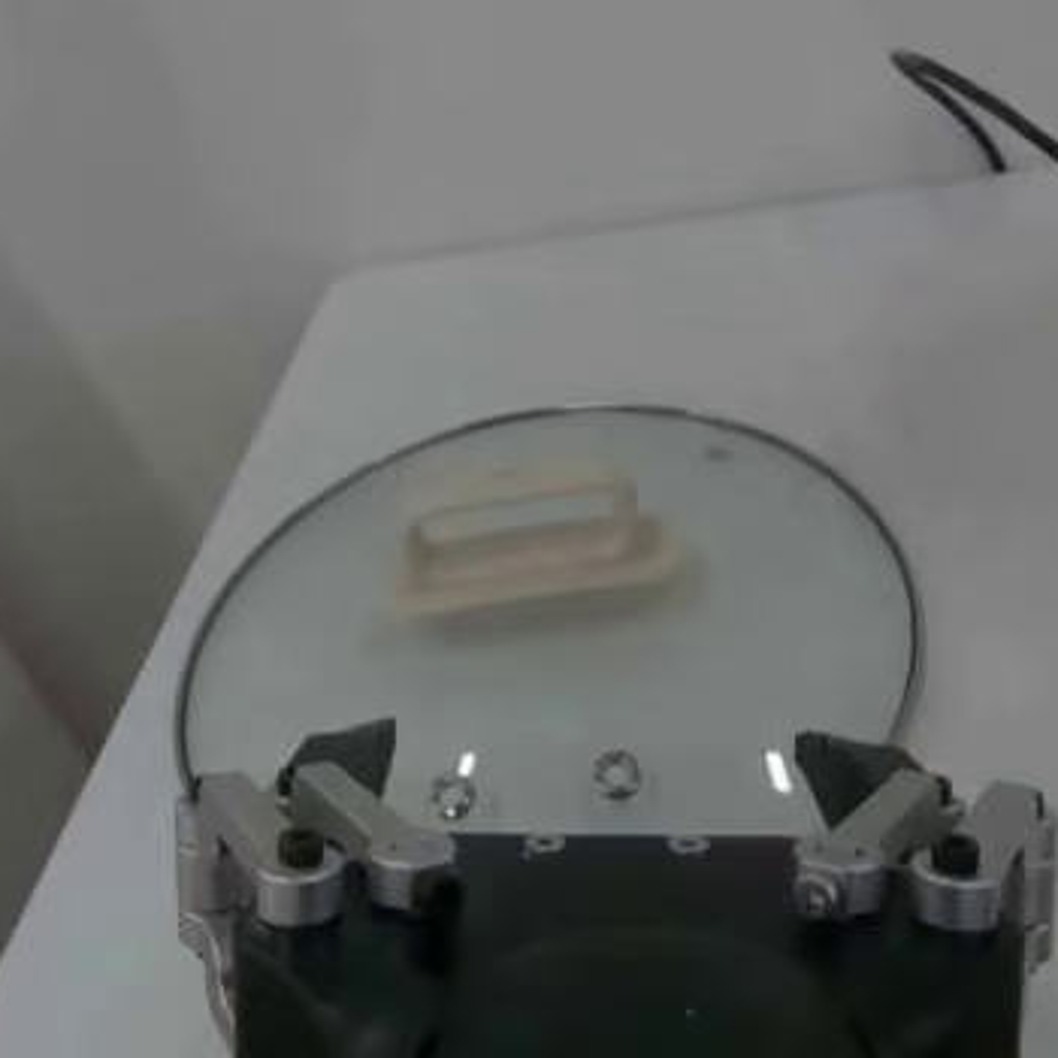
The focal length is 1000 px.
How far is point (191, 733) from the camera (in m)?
0.369
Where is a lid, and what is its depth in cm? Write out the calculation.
Position in the image: (705, 603)
Edge pixels: (207, 621), (920, 621)
Apparent span = 920 - 207 = 713 px
Real span ≈ 28.3 cm
Distance from the camera = focal length × real span / apparent span = 1000 × 28.3 / 713 = 39.7 cm
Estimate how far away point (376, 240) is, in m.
0.681
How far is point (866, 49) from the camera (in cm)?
60.8
